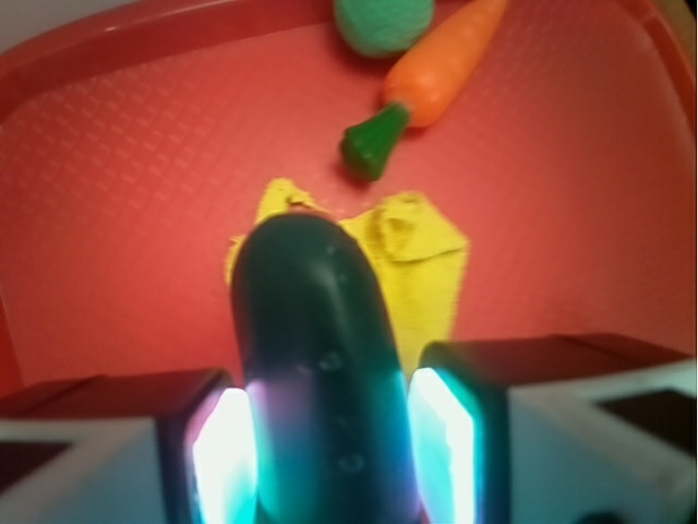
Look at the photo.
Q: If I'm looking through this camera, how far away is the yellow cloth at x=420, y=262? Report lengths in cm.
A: About 14.6 cm
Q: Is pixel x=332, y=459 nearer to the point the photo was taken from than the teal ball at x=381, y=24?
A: Yes
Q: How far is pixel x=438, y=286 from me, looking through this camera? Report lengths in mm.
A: About 147 mm
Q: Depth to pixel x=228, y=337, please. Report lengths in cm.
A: About 14.9 cm
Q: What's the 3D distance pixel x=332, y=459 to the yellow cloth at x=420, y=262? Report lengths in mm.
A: About 88 mm
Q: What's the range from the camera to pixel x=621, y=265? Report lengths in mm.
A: About 172 mm
